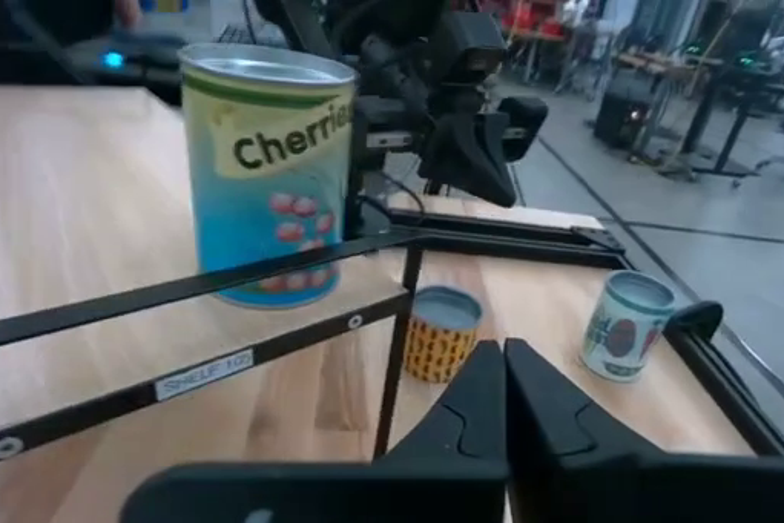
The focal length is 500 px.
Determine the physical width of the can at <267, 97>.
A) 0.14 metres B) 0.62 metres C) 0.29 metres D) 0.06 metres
D

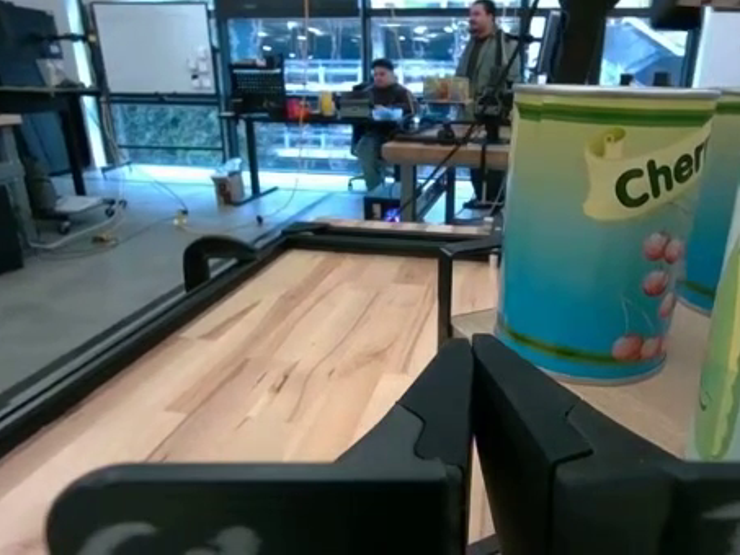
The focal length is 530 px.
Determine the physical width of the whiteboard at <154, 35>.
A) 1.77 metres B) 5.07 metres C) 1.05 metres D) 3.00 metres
C

